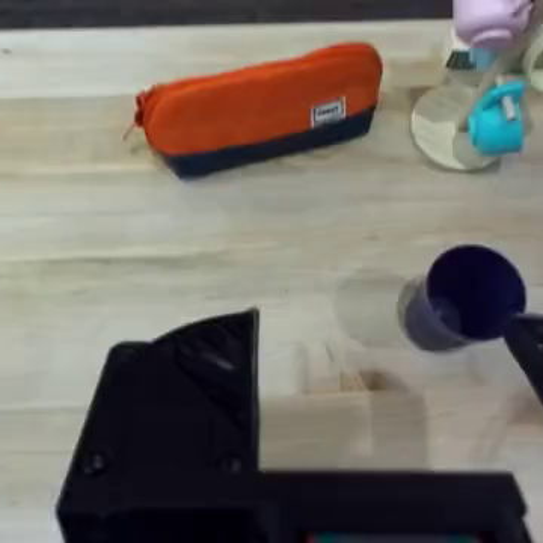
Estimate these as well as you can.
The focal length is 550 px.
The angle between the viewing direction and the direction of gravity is 19 deg.
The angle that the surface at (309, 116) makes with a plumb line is 23 deg.
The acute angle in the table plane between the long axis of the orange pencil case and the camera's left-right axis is 14 deg.
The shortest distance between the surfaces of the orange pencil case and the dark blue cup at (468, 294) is 0.167 m.
